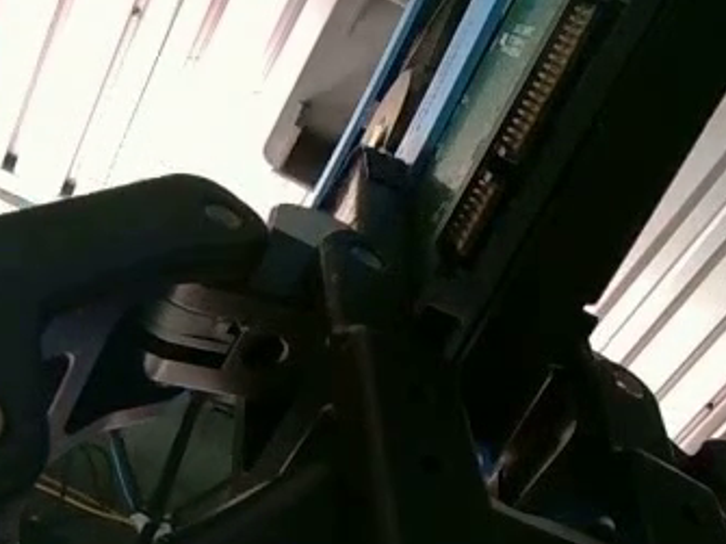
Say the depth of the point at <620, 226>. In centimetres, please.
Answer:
11.3 cm.
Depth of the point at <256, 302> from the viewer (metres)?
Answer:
0.111 m.
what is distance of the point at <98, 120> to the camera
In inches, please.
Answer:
21.9 in.
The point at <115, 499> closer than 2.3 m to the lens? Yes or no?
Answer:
Yes.
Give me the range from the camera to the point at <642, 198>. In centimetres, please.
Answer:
11.1 cm.
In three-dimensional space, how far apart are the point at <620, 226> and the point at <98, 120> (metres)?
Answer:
0.495 m.
